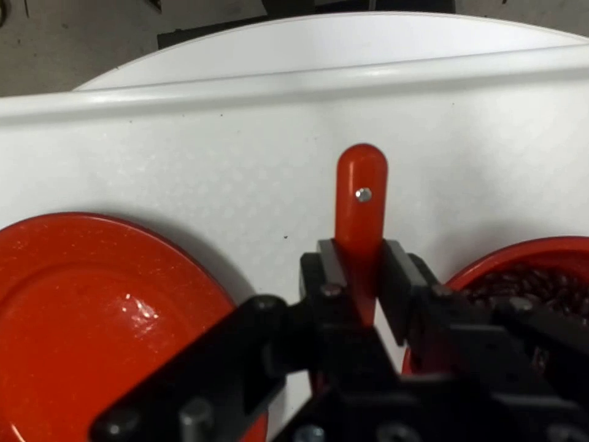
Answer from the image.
1. Of the spot at pixel <338, 50> and the red-handled metal spoon seen at <361, 217>, which lies nearer to the camera?
the red-handled metal spoon seen at <361, 217>
2. please estimate depth for the spot at pixel <140, 159>
0.305m
3. What distance separates the spot at pixel <103, 113> from the camera?
0.289m
4. For this image, is the spot at pixel <31, 294> less than 0.1m away from the camera? True or false?
false
